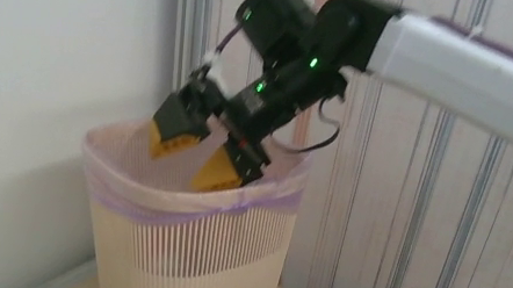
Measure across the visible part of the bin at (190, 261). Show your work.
Real span ~ 23.3 cm
Edge pixels: (95, 247), (280, 270)
Span in the image = sqrt((280 - 95)**2 + (270 - 247)**2) = 186 px
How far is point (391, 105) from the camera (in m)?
0.702
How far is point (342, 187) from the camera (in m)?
0.785
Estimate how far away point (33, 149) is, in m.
0.737
